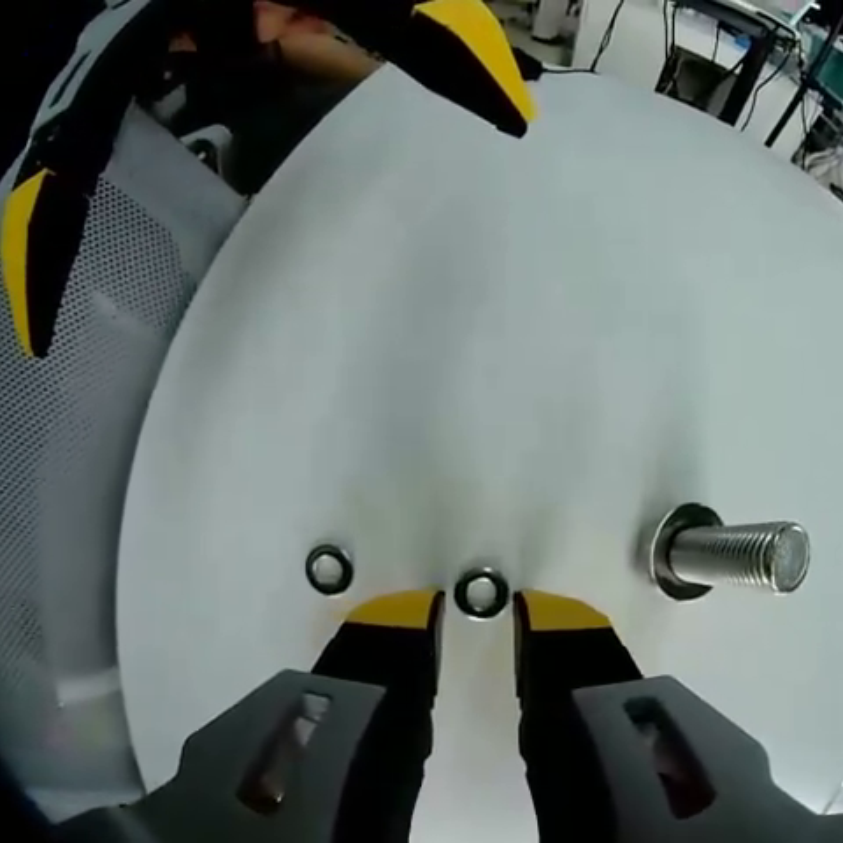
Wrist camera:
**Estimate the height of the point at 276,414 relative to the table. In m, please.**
0.000

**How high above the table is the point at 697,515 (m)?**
0.017

